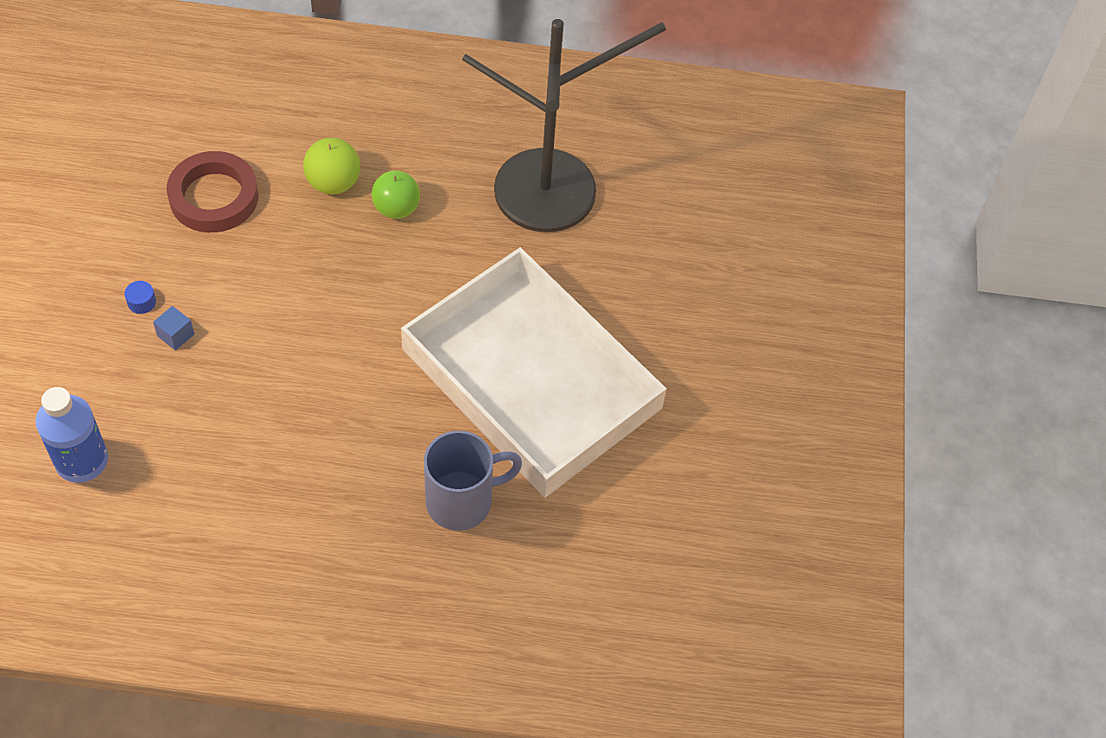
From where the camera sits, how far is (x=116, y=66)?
2.14m

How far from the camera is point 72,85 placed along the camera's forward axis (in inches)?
83.52

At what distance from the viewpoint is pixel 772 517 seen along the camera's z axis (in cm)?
183.8

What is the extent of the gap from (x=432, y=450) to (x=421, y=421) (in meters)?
0.12

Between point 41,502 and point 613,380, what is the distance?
0.68 meters

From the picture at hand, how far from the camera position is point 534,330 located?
6.405 ft

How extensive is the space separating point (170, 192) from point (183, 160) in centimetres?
5.3

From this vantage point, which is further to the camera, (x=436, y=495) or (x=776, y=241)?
(x=776, y=241)

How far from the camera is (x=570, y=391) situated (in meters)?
1.91

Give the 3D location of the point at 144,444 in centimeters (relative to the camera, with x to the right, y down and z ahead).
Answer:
(-47.5, 8.8, 184.6)

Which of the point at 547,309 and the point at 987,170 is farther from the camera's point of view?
the point at 987,170

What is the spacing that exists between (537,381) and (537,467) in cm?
14.8

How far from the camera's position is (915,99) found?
331.1cm

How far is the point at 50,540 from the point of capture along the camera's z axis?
69.94 inches

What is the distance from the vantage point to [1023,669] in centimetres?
266.0

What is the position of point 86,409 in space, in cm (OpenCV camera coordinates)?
(-51.4, 4.4, 175.0)
